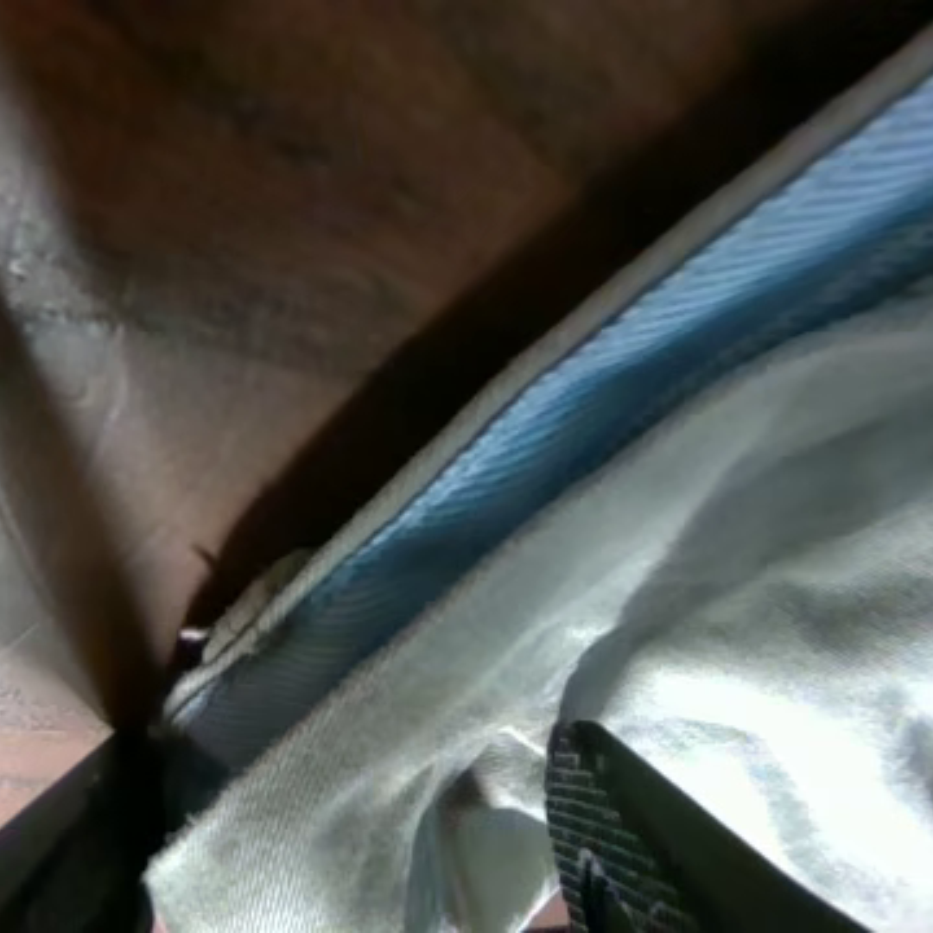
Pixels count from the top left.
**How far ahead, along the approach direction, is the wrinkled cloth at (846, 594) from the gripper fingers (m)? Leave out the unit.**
0.013

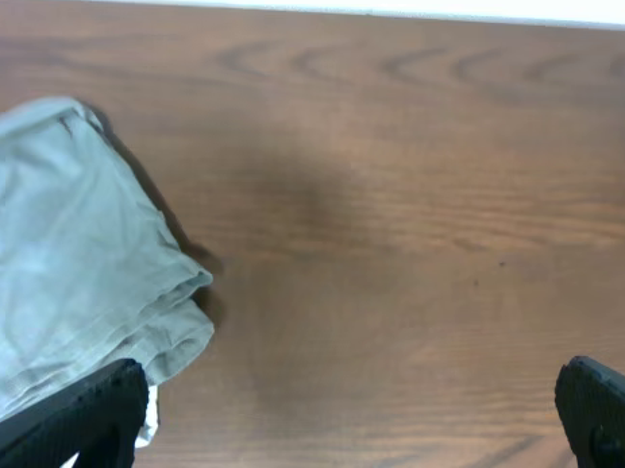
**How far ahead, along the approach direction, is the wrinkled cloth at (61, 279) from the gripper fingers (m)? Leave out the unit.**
0.202

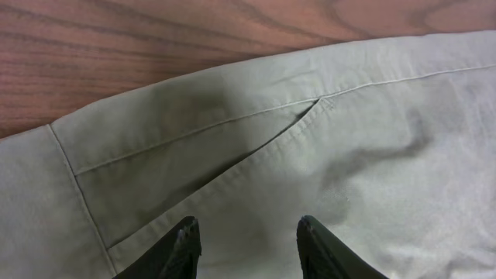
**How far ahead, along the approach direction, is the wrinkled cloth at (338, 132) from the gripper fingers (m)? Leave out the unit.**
0.102

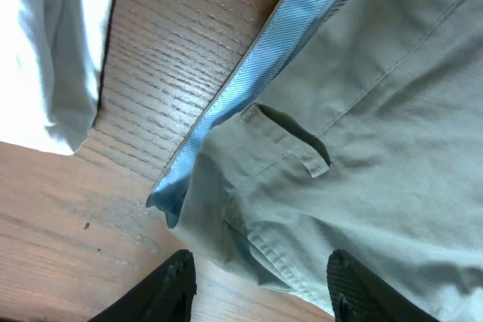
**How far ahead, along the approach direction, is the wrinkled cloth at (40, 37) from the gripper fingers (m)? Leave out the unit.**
0.044

